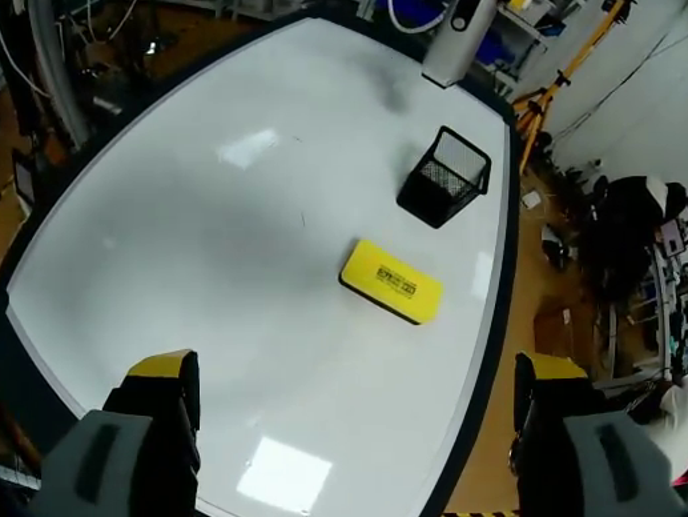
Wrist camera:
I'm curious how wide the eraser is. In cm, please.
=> 5.5
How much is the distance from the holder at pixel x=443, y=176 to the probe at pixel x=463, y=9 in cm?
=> 19.5
